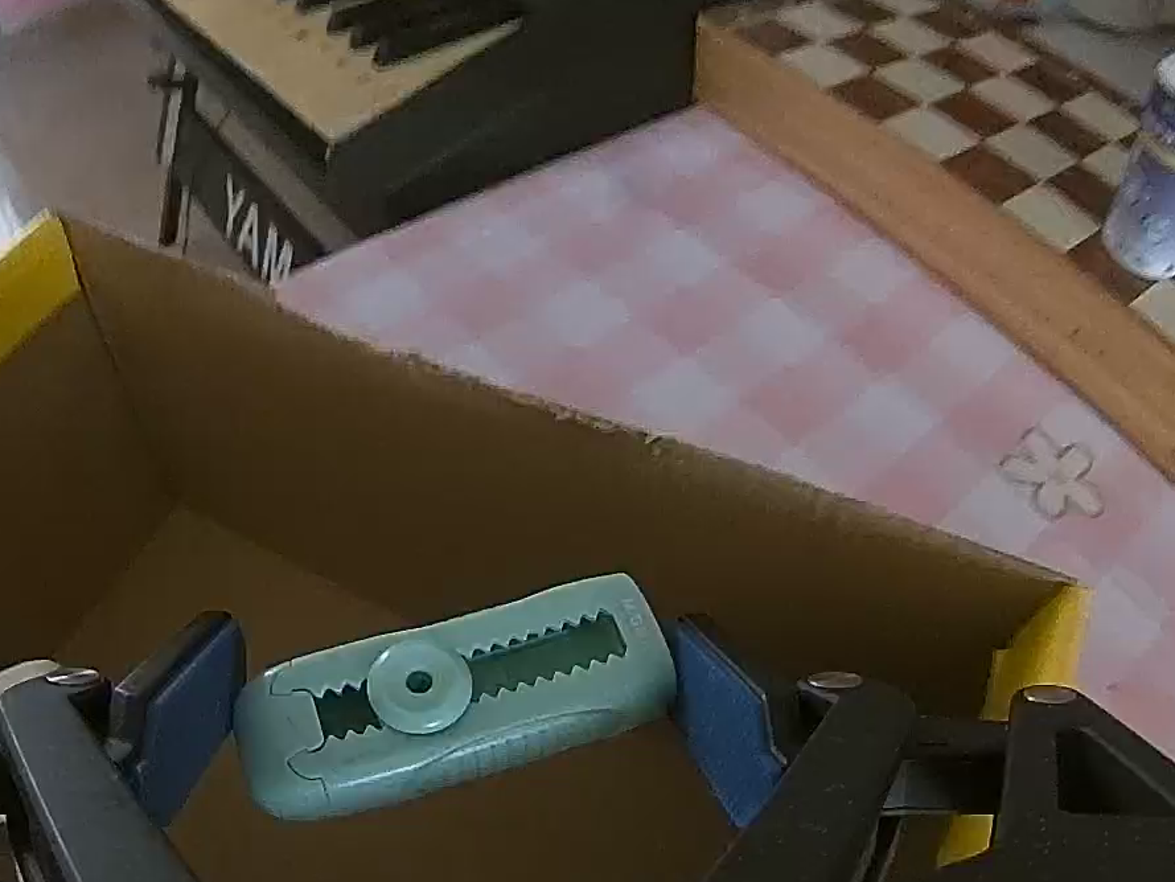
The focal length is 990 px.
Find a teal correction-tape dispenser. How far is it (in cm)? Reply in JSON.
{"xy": [378, 721], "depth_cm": 12.7}
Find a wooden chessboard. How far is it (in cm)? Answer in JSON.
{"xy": [987, 154], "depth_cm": 32.5}
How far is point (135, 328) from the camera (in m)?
0.234
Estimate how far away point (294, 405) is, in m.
0.214
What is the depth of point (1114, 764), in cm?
6.9
